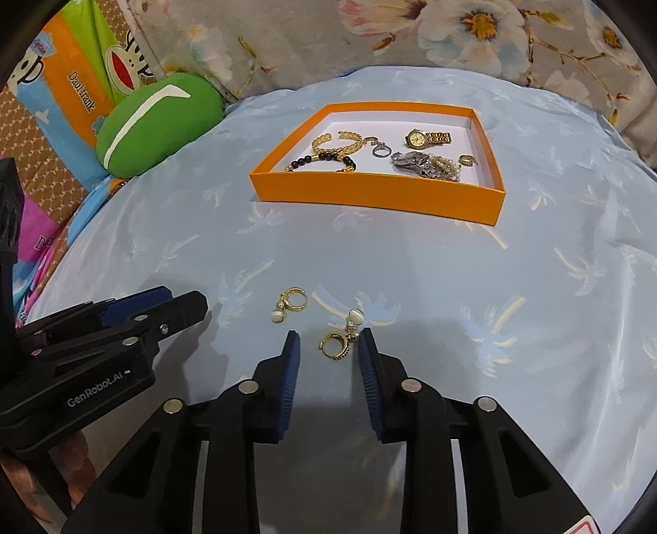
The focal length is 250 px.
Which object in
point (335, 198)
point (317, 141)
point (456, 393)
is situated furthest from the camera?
point (317, 141)

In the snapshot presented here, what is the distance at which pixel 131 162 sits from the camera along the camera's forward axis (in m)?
0.411

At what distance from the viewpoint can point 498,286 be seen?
0.130 metres

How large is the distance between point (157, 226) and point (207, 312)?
0.179m

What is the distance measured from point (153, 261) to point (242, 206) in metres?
0.108

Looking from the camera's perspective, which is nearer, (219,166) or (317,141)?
(317,141)

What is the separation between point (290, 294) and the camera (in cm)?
15.4

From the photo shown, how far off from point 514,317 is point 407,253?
7.9cm

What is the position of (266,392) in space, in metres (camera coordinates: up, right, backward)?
(-0.039, -0.022, -0.078)

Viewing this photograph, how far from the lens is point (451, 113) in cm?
25.4

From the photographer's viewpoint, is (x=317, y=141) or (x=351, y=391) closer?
(x=351, y=391)

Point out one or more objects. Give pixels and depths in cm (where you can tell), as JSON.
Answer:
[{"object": "bed", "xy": [452, 266], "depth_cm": 14.5}, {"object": "silver ring", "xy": [380, 150]}, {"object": "orange box", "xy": [378, 196], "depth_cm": 18.0}, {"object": "gold chain bracelet", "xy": [341, 141]}, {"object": "green pillow", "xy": [158, 123], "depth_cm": 40.5}, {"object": "gold watch", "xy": [427, 138], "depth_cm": 23.3}]

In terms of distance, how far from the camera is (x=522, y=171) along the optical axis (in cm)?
19.1

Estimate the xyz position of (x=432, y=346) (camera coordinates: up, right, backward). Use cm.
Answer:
(-3.5, 5.2, -11.9)

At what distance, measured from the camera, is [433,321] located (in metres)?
0.127

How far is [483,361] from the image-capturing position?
4.21 inches

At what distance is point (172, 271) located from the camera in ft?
0.636

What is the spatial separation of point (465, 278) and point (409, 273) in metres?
0.036
